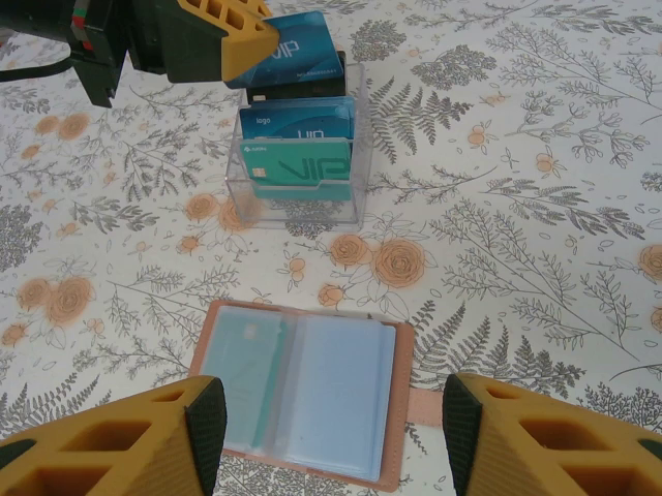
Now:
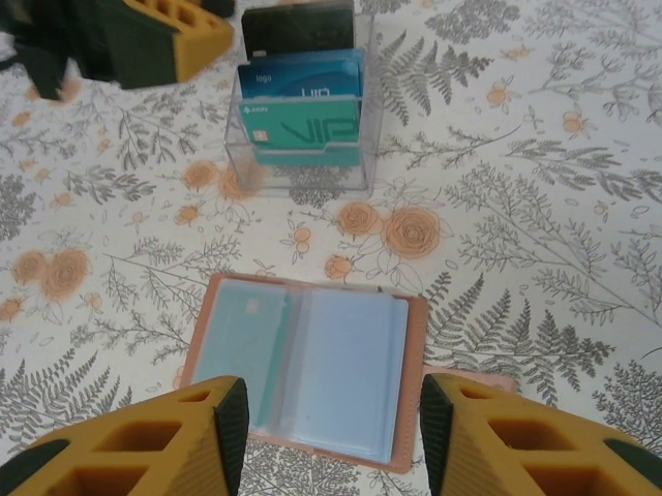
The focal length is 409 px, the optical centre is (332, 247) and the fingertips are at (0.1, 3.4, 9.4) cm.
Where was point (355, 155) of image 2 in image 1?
[346, 191]
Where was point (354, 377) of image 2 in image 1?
[345, 399]
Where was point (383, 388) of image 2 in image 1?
[372, 409]
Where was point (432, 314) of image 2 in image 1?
[418, 340]
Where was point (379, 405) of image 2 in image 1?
[368, 426]
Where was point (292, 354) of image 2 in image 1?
[287, 378]
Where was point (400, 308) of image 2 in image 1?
[388, 334]
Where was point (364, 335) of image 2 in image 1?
[355, 359]
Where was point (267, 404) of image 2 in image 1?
[263, 426]
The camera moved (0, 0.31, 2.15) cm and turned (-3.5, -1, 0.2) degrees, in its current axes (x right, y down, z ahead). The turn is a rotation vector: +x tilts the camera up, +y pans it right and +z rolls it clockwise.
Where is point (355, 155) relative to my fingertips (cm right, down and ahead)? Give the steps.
Match in image 1: (346, 191)
Lens distortion: small
With the camera's turn undone = (346, 191) rotated by (3.5, 1, -0.2) degrees = (353, 165)
Parallax in y = 165 - 155 = 10 px
Pixels from centre = 165 - 247 = -82 px
Depth = (focal length * move down - pixels from centre * move ahead) / parallax = (409 * 0.31 - (-82) * 2.15) / 10 = (126.79 - (-176.3)) / 10 = 303.09 / 10 = 30.3 cm
Right of the camera = (x - centre x) * depth / focal length = (355 - 332) * 30.3 / 409 = 1.7 cm
Down from the camera = (y - centre y) * depth / focal length = (155 - 247) * 30.3 / 409 = -6.8 cm
Offset = (right, down, depth) - fingertips = (1.7, -6.8, 30.3) - (0.1, 3.4, 9.4) = (1.6, -10.2, 20.9) cm
Between the fingers? no
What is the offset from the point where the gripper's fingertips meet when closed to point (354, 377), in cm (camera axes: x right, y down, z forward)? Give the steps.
Match in image 1: (345, 399)
Lens distortion: small
With the camera's turn undone = (345, 399) rotated by (3.5, 1, -0.2) degrees = (352, 371)
Parallax in y = 371 - 377 = -6 px, too small to triangulate
Estimated depth ~ 24.9 cm
Right of the camera = (x - centre x) * depth / focal length = (354 - 332) * 24.9 / 409 = 1.3 cm
Down from the camera = (y - centre y) * depth / focal length = (377 - 247) * 24.9 / 409 = 7.9 cm
Offset = (right, down, depth) - fingertips = (1.3, 7.9, 24.9) - (0.1, 3.4, 9.4) = (1.2, 4.5, 15.5) cm
Between the fingers? no
